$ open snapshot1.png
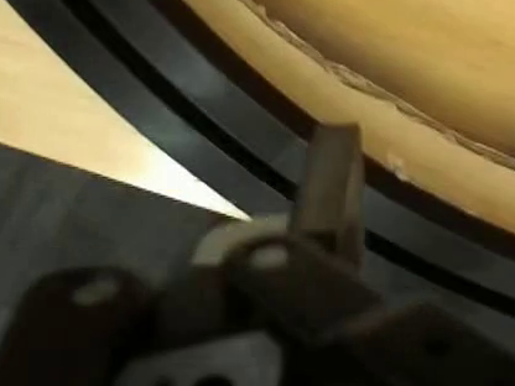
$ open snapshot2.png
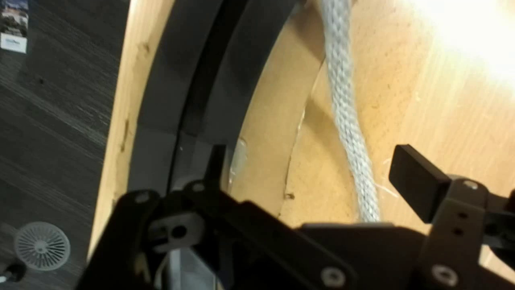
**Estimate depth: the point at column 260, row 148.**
284 millimeters

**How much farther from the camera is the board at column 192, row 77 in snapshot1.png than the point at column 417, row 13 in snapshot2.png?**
221 millimeters

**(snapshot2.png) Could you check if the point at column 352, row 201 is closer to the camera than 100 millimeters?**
no

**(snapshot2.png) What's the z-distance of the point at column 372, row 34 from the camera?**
271 millimeters

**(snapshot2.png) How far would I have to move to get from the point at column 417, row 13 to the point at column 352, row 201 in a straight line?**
186 millimeters

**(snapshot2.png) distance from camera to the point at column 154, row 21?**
258 millimeters

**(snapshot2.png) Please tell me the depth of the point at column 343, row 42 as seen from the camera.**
235 millimeters

